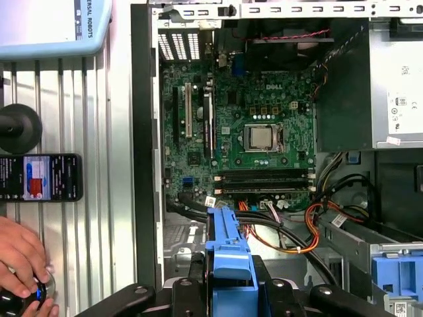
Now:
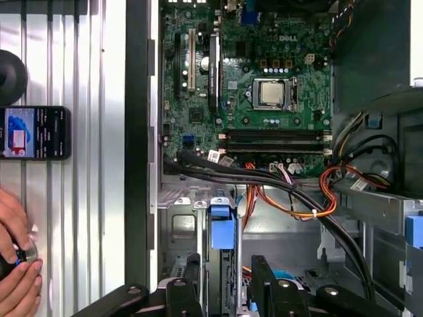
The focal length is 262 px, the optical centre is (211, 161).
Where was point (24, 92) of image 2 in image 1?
[39, 140]
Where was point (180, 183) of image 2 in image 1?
[181, 218]
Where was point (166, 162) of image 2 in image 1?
[169, 203]
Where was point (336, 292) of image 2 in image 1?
on the gripper
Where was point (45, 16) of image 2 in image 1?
[56, 72]
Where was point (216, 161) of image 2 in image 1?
[212, 205]
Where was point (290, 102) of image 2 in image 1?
[277, 144]
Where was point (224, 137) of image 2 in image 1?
[219, 178]
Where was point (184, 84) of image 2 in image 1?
[182, 132]
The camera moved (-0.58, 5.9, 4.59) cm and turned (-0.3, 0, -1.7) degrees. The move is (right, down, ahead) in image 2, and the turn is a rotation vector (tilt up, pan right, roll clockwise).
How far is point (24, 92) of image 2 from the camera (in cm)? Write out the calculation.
In image 1: (39, 140)
Lens distortion: small
Corrected for the turn = (39, 140) rotated by (0.3, 0, 1.7) degrees = (40, 134)
Shift in y = 134 - 92 = 42 px
Pixels from centre = 134 - 161 = -27 px
Depth = (focal length * move down - pixels from centre * move ahead) / shift = (262 * 5.9 - (-27) * 4.59) / 42 = (1545.8 - (-123.93)) / 42 = 1669.73 / 42 = 39.8 cm
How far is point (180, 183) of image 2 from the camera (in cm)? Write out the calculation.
In image 1: (181, 218)
Lens distortion: small
Corrected for the turn = (181, 218) rotated by (0.3, 0, 1.7) degrees = (179, 216)
Shift in y = 216 - 183 = 33 px
Pixels from centre = 216 - 161 = 55 px
Depth = (focal length * move down - pixels from centre * move ahead) / shift = (262 * 5.9 - 55 * 4.59) / 33 = (1545.8 - 252.45) / 33 = 1293.35 / 33 = 39.2 cm
